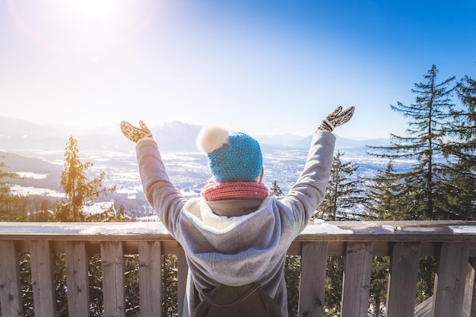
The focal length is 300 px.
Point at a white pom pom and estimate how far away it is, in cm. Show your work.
Location: (212, 138)
Endpoints: (197, 144), (227, 131)
Span in the image = √((227 - 197)² + (144 - 131)²) = 33 px
Physical span ≈ 11.5 cm
Depth = focal length · physical span / span in the image = 300 · 11.5 / 33 = 104.5 cm
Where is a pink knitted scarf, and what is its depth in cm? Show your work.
Location: (234, 191)
Endpoints: (201, 191), (267, 190)
Span in the image = √((267 - 201)² + (191 - 190)²) = 66 px
Physical span ≈ 22.8 cm
Depth = focal length · physical span / span in the image = 300 · 22.8 / 66 = 103.6 cm
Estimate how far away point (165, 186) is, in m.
1.206
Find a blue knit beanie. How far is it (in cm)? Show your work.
Location: (230, 154)
Endpoints: (199, 133), (258, 174)
Span in the image = √((258 - 199)² + (174 - 133)²) = 72 px
Physical span ≈ 25.2 cm
Depth = focal length · physical span / span in the image = 300 · 25.2 / 72 = 105.0 cm
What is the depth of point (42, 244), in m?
1.333
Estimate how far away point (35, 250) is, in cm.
133.7
